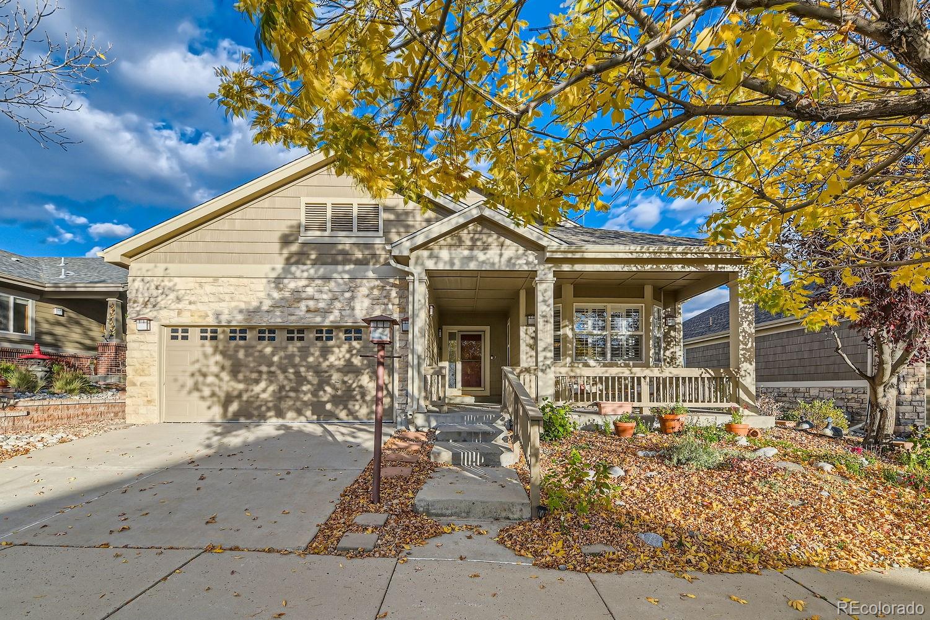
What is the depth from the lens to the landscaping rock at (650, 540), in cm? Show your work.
Edge pixels: (637, 534), (664, 543)
Real span parallel to the image plane ≈ 25.2 cm
Span in the image = √((664 - 637)² + (543 - 534)²) = 28 px
Focal length ≈ 450 px
Distance from the camera = focal length × real span / span in the image = 450 × 25.2 / 28 = 405.0 cm
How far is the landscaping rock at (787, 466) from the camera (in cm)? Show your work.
Edge pixels: (775, 463), (803, 469)
Real span parallel to the image plane ≈ 37.9 cm
Span in the image = √((803 - 775)² + (469 - 463)²) = 29 px
Distance from the camera = focal length × real span / span in the image = 450 × 37.9 / 29 = 588.1 cm
